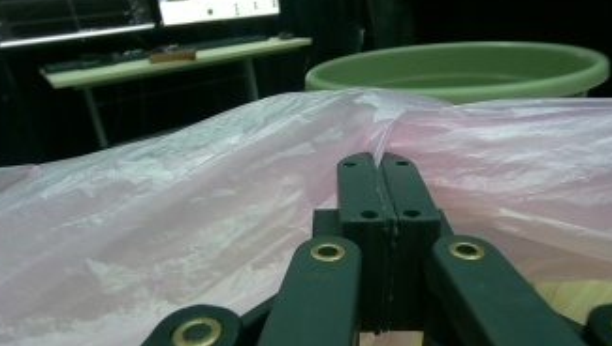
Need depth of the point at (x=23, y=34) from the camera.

157.7 cm

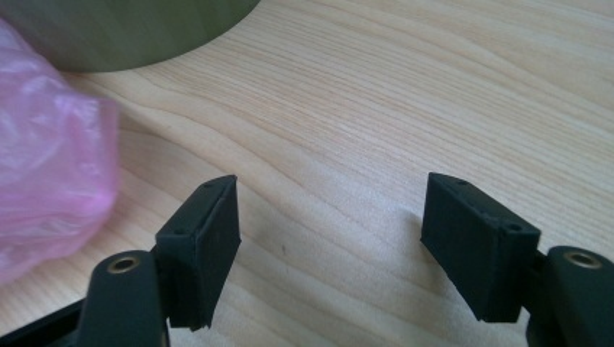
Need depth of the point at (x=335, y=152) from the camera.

12.5 cm

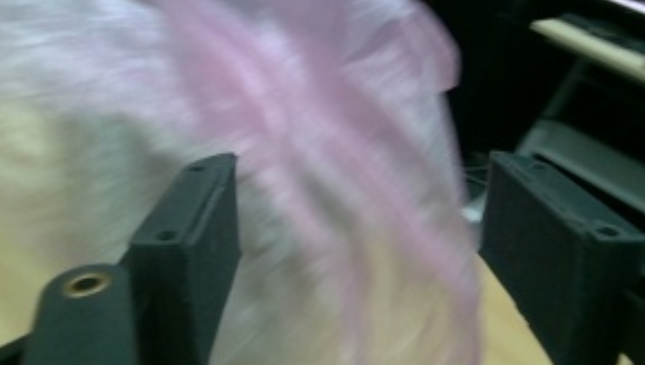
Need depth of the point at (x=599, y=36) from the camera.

145.3 cm

